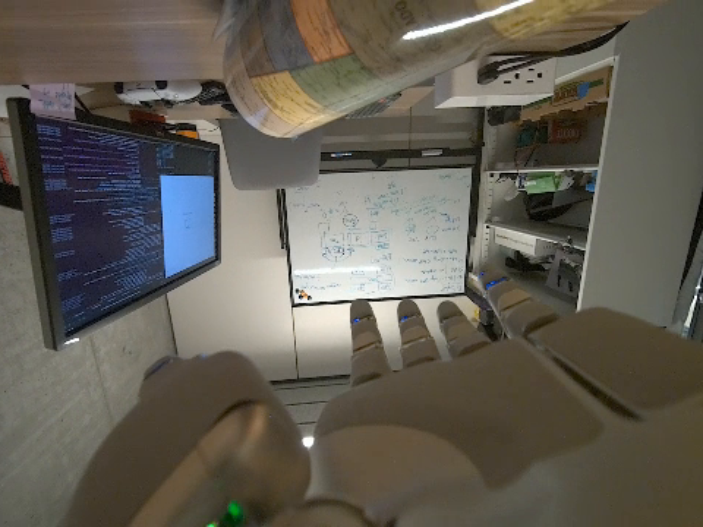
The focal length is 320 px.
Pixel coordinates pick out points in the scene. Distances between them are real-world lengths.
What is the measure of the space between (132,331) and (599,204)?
7.820 feet

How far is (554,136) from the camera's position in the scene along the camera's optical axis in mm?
1868

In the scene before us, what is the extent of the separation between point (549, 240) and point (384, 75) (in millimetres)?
1798

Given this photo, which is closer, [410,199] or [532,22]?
[532,22]

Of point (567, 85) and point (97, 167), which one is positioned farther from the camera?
point (567, 85)

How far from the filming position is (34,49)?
0.34 metres

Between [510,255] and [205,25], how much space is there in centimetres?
221.1

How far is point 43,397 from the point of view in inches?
48.64

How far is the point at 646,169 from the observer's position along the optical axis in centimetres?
128.3

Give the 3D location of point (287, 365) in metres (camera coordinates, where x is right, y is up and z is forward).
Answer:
(-0.501, -0.734, 2.490)

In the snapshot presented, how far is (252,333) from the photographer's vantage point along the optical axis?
2.41 meters

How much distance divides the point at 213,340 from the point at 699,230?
2737 mm

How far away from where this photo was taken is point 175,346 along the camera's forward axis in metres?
2.37

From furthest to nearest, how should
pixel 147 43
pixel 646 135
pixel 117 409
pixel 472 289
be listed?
pixel 472 289 → pixel 117 409 → pixel 646 135 → pixel 147 43

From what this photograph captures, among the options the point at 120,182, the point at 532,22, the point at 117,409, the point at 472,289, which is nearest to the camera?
the point at 532,22

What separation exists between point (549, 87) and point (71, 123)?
0.74 meters

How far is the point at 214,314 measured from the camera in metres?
2.35

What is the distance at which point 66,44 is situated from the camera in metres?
0.33

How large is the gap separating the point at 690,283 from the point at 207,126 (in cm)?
235.1

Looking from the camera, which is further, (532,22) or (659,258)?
(659,258)

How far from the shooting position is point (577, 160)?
1.90m

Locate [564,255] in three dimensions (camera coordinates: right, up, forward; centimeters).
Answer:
(103.7, 3.3, 161.3)

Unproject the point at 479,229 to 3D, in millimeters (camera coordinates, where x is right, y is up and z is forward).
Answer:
(838, 203, 2167)
